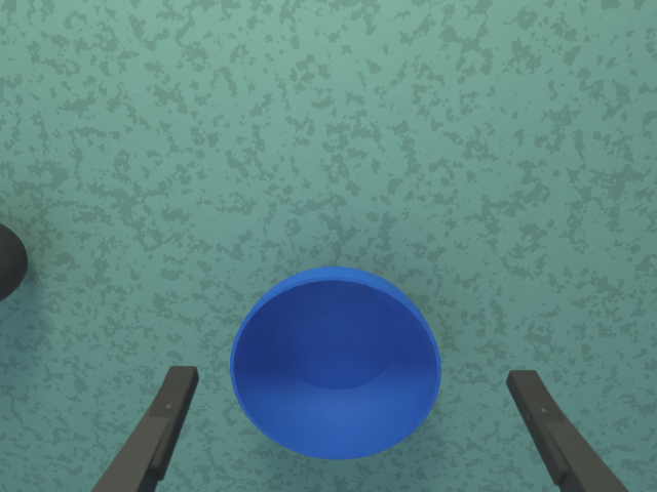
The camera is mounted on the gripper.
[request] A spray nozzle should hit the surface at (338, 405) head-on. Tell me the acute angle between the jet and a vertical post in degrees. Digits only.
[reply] 54
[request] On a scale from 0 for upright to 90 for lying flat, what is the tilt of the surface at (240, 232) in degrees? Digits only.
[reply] 90
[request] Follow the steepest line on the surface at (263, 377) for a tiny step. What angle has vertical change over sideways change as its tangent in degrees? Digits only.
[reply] 64
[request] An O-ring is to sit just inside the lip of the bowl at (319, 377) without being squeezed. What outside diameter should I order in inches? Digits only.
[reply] 4.5
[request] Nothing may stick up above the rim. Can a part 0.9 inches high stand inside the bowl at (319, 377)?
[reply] Yes.
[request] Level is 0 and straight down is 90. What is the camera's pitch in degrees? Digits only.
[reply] 73
